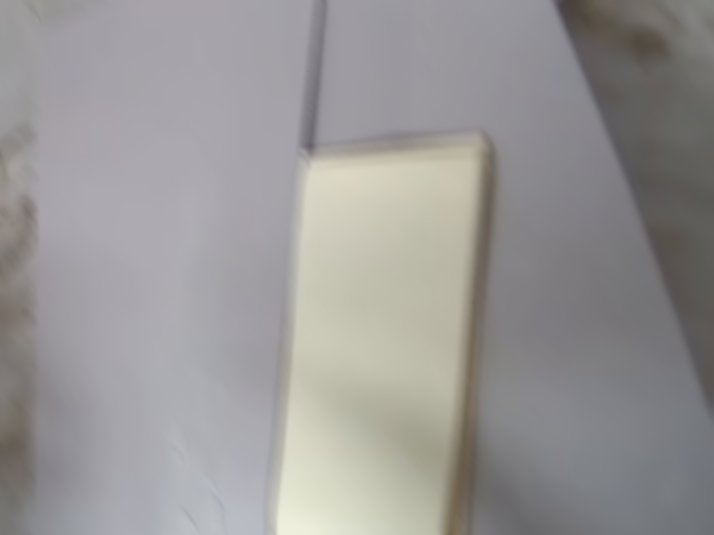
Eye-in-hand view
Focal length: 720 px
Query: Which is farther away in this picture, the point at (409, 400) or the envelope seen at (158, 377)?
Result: The envelope seen at (158, 377)
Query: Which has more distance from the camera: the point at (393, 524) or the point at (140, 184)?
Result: The point at (140, 184)
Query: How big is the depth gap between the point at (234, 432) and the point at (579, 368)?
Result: 33 millimeters
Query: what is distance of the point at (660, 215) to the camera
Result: 109 millimeters
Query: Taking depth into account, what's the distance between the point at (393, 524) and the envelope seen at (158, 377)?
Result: 63 millimeters
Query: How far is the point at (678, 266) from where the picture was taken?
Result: 107 millimeters
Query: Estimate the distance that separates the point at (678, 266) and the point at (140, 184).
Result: 112 millimeters
